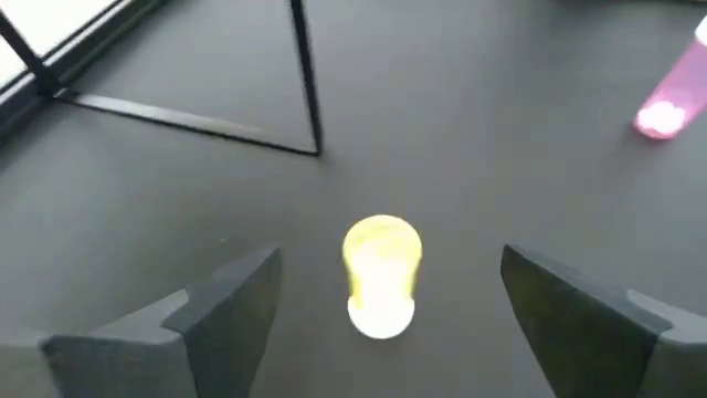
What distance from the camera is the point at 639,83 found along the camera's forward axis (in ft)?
0.75

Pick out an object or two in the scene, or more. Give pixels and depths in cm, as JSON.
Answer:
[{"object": "yellow medicine bottle", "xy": [380, 257], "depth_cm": 10.9}]

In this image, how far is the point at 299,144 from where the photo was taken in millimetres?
214

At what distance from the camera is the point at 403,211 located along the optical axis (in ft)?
0.61

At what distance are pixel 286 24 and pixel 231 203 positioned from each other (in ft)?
0.57

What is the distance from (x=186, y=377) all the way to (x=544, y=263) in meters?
0.08

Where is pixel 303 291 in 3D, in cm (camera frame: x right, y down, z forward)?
(-2.4, 4.1, 16.5)

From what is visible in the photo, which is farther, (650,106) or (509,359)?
(650,106)

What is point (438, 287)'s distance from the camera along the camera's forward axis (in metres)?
0.16

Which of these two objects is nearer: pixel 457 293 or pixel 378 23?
pixel 457 293

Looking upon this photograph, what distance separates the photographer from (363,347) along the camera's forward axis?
0.491ft

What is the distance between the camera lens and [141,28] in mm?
299

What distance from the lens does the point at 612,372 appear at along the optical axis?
6.5 cm

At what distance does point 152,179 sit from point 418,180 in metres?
0.15

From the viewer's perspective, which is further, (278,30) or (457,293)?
(278,30)

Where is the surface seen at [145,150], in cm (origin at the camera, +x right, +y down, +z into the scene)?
(-13.1, -3.2, 22.0)

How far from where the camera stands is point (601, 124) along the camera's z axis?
0.21 metres

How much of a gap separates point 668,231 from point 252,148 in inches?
8.80
